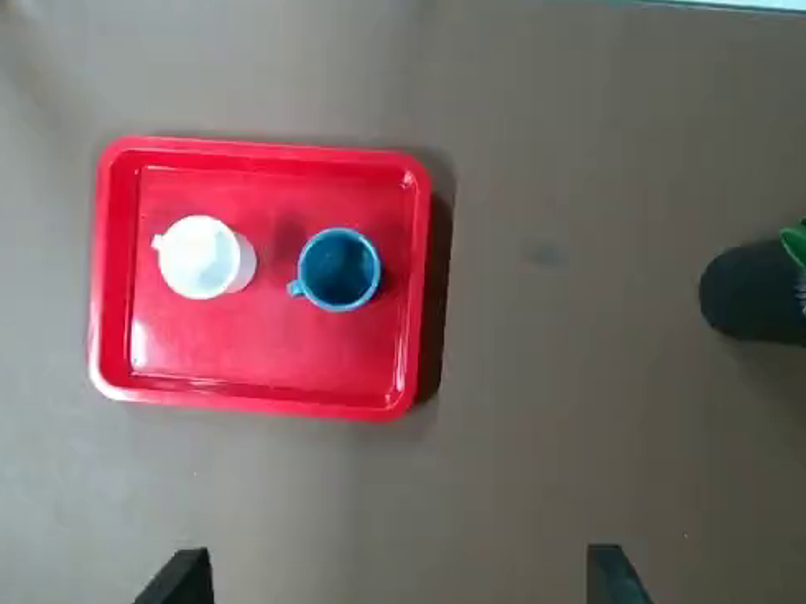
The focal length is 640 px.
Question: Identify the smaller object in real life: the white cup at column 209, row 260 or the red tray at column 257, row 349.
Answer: The white cup.

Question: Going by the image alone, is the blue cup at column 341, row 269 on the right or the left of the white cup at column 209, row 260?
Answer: Right.

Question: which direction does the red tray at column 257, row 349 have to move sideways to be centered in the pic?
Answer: Right.

